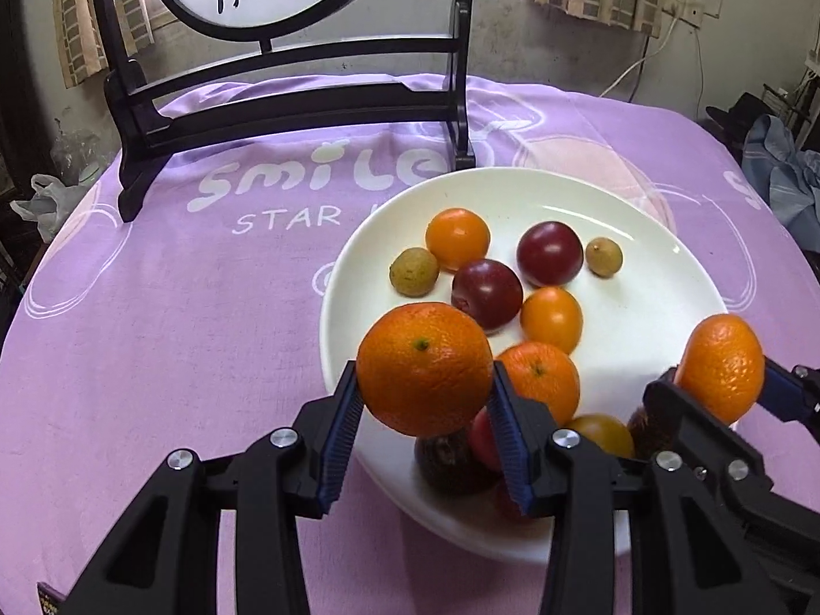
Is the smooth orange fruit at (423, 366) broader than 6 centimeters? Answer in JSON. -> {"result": false}
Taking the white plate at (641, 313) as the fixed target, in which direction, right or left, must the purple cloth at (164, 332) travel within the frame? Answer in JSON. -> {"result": "right"}
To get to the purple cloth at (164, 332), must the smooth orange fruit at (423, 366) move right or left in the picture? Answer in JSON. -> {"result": "left"}
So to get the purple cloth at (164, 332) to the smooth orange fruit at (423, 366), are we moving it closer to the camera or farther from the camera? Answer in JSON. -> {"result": "closer"}
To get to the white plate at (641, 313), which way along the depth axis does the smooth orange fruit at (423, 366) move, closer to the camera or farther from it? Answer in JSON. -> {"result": "farther"}
